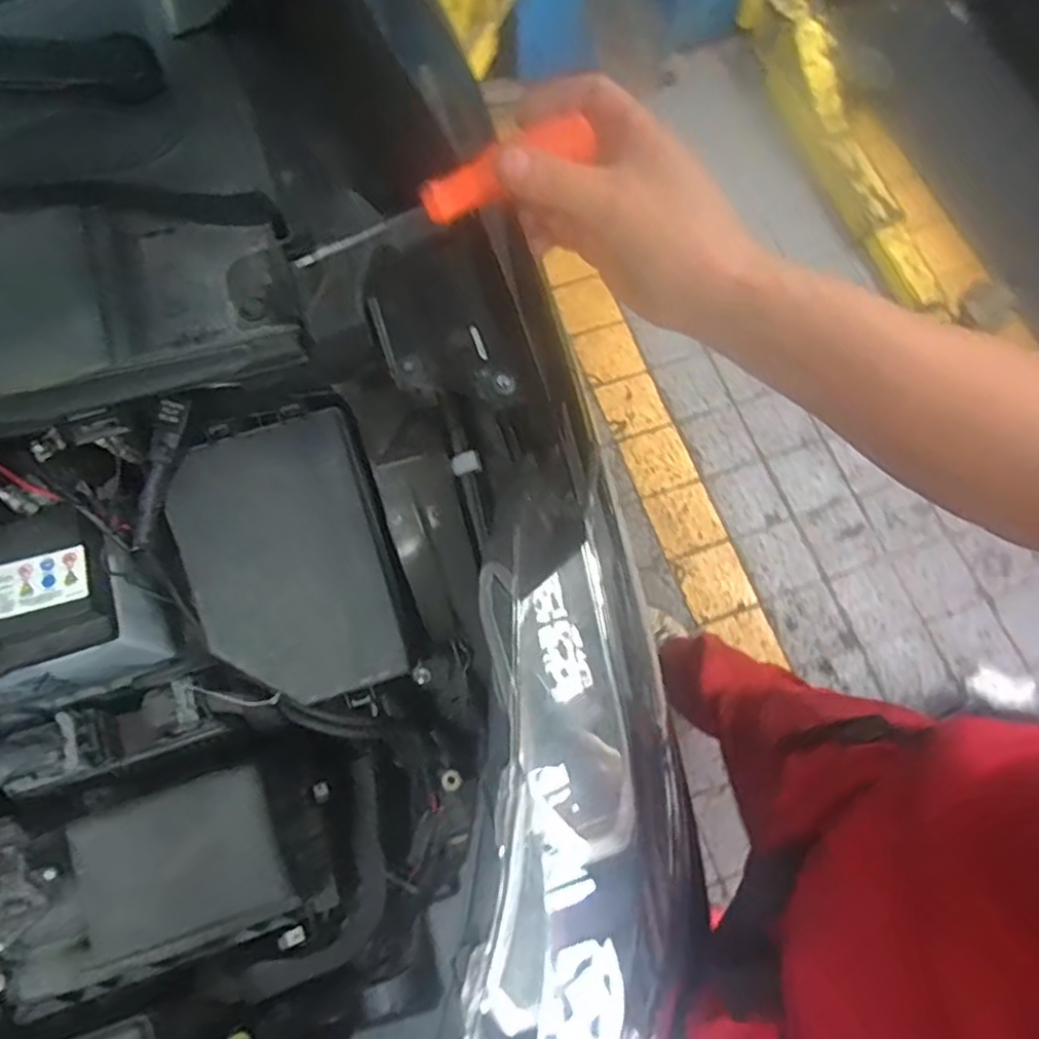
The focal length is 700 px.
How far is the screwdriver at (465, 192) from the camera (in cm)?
36.2
